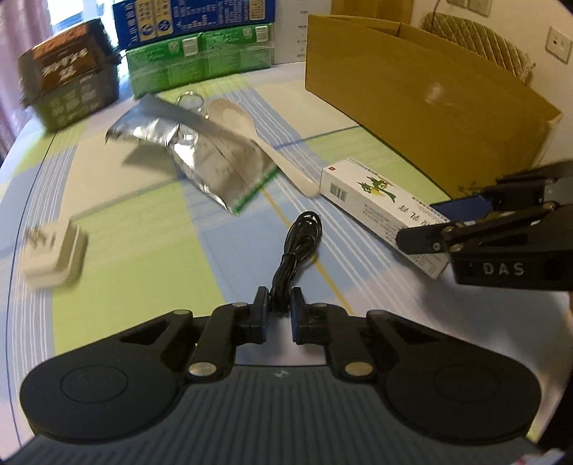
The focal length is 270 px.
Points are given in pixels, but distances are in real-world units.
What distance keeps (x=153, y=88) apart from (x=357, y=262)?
42.8 cm

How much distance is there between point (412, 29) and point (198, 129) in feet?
1.408

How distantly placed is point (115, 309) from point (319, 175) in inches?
8.53

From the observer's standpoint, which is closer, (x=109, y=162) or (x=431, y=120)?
(x=431, y=120)

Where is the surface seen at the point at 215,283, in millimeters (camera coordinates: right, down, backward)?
(-46, 39, -183)

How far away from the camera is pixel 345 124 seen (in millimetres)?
325

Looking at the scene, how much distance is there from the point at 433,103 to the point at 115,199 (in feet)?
1.089

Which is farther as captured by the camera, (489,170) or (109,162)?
(109,162)

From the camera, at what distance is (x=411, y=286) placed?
18.1cm

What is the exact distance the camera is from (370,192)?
199mm

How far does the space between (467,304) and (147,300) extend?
0.801ft

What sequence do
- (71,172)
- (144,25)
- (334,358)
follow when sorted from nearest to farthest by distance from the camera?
1. (334,358)
2. (71,172)
3. (144,25)

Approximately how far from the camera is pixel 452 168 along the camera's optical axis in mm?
226

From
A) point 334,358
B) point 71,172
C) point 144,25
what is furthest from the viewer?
point 144,25

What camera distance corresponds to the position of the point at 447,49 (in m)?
0.307

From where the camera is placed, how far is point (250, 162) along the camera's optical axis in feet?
0.803

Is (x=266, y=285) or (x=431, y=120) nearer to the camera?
(x=266, y=285)

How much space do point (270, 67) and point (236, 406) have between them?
0.539 meters

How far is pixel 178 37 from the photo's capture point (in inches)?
13.28

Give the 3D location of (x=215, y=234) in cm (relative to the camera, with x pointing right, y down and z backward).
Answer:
(-5.3, 0.5, -21.1)

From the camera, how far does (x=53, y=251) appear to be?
16.1cm

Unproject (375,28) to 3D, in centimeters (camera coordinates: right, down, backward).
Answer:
(16.1, -34.1, -34.2)

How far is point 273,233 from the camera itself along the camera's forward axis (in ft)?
0.698
